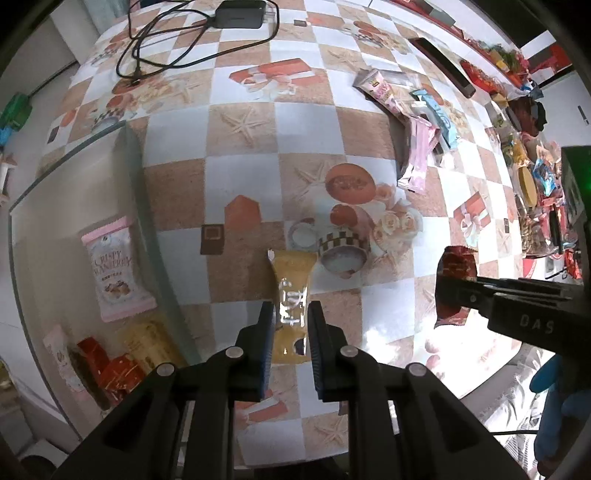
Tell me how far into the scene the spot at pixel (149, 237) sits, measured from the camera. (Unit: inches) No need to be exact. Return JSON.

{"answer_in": 6}

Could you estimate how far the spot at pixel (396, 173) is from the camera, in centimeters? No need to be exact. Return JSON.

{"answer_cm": 21}

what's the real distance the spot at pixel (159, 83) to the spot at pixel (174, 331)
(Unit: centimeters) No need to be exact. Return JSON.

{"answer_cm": 26}

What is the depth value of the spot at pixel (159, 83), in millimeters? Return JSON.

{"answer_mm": 169}

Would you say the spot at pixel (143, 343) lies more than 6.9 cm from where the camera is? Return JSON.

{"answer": true}

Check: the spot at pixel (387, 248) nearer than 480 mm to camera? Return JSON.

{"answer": true}

